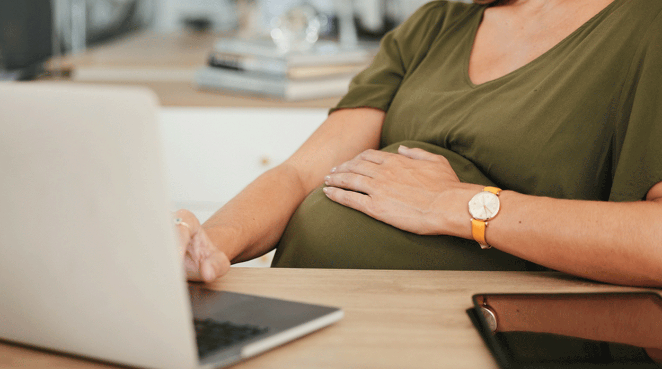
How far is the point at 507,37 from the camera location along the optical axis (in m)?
1.03

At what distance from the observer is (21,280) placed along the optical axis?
0.47 meters

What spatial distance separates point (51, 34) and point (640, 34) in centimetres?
218

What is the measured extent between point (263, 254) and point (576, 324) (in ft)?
1.65

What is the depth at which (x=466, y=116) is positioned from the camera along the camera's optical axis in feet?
3.09

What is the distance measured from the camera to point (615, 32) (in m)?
0.83

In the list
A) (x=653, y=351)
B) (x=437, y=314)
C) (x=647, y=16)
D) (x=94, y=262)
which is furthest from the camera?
(x=647, y=16)

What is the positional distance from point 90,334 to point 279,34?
1732mm

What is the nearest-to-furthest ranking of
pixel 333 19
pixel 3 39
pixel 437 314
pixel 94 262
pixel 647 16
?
pixel 94 262 < pixel 437 314 < pixel 647 16 < pixel 3 39 < pixel 333 19

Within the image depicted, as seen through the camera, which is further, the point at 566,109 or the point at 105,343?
the point at 566,109

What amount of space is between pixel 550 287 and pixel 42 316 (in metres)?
0.51

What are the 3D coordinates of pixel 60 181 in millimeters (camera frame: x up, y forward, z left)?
(2, 420, 180)

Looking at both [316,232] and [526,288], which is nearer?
[526,288]

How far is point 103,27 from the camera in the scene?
2.88m

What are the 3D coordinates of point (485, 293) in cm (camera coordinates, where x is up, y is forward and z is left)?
(-11, 64, -16)

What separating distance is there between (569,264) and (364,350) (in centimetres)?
31

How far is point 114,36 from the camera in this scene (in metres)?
3.00

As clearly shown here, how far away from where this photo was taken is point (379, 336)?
0.55 m

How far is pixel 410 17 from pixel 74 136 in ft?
2.80

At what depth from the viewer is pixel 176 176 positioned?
177 centimetres

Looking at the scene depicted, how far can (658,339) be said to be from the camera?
529mm

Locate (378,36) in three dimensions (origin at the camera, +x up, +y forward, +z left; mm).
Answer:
(617, 2633, -200)

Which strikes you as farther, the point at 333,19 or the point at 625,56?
the point at 333,19
